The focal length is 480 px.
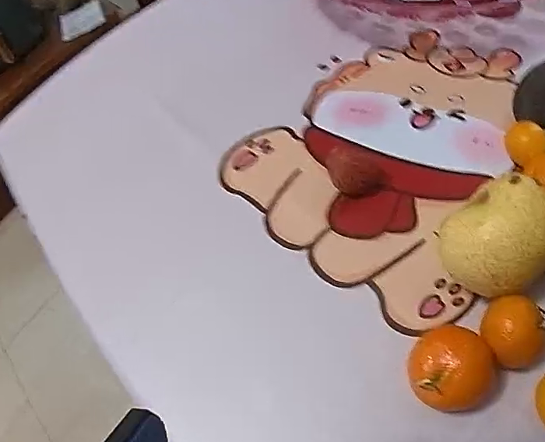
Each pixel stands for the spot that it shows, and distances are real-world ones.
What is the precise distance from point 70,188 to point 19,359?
1.048 metres

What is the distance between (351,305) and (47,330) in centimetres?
117.5

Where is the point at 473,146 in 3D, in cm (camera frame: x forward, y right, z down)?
(32.3, 14.3, -5.7)

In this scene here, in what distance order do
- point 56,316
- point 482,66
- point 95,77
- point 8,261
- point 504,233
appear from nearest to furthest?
point 504,233
point 482,66
point 95,77
point 56,316
point 8,261

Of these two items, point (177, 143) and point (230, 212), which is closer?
point (230, 212)

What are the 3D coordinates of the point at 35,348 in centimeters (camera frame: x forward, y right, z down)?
(118.7, -67.4, 32.5)

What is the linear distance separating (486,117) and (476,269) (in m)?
0.162

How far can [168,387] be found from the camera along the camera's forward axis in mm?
273

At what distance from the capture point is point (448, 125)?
13.30 inches

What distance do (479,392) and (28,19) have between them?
152.7 centimetres

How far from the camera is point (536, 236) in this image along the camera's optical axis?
0.701 feet

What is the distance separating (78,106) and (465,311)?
39.8 cm

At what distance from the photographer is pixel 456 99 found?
352 millimetres

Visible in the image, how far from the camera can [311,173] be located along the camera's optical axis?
336 mm

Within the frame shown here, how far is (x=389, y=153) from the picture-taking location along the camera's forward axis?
333 mm

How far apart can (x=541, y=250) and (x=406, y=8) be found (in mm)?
220

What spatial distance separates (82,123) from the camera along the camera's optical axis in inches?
16.89

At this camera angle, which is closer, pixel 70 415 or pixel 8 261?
pixel 70 415

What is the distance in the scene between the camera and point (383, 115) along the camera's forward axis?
1.161 ft

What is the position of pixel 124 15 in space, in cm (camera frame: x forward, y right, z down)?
(152.5, -54.1, -72.0)

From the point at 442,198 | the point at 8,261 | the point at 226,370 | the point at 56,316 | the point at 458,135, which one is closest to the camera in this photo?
the point at 226,370

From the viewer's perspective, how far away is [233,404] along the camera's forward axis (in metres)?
0.260
